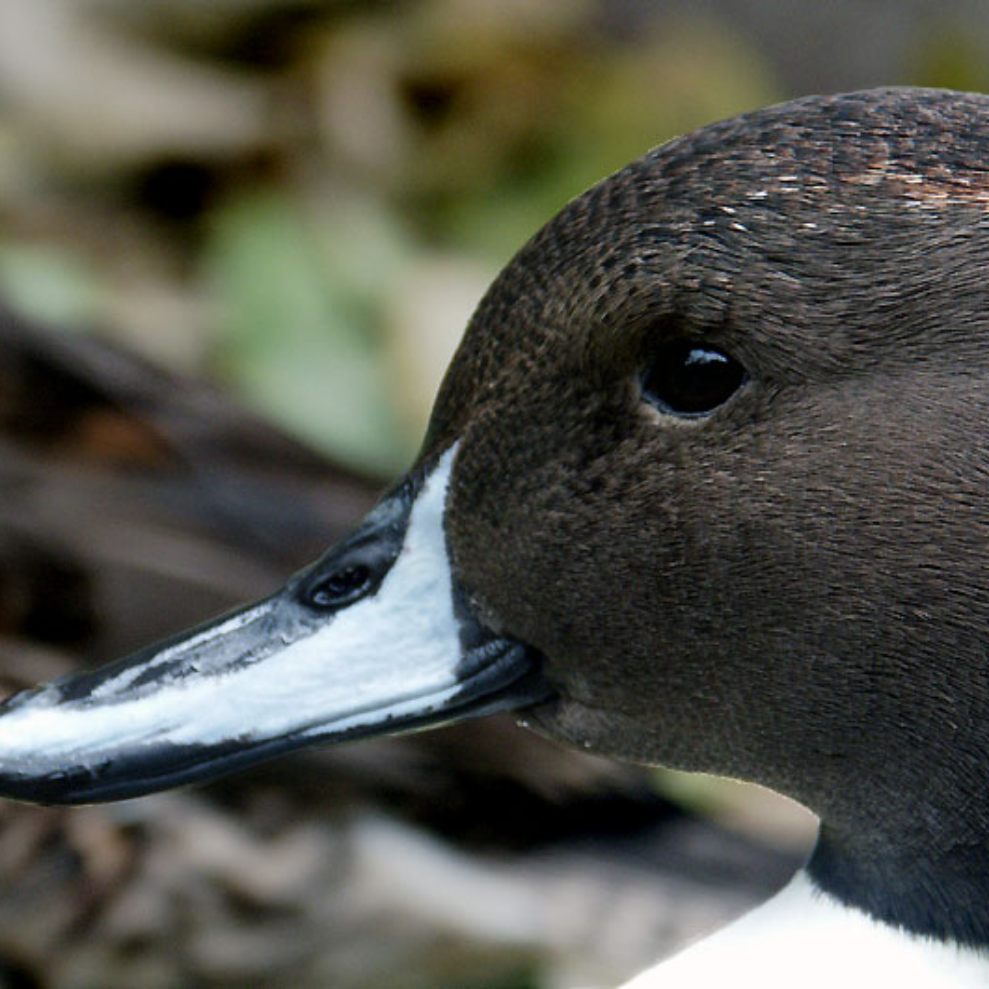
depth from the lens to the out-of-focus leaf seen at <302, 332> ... 419 mm.
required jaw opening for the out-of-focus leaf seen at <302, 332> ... 29 mm.
